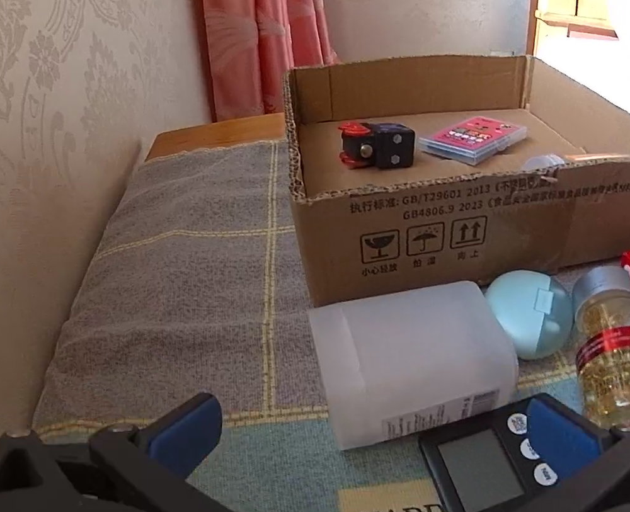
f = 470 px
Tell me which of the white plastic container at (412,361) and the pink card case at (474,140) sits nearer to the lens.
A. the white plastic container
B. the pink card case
A.
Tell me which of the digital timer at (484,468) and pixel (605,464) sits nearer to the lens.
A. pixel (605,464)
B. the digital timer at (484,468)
A.
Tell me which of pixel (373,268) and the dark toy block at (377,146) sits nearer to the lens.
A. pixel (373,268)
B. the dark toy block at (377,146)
A.
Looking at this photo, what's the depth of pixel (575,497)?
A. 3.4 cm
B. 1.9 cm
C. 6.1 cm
C.
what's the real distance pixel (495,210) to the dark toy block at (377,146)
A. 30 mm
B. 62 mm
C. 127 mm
C.
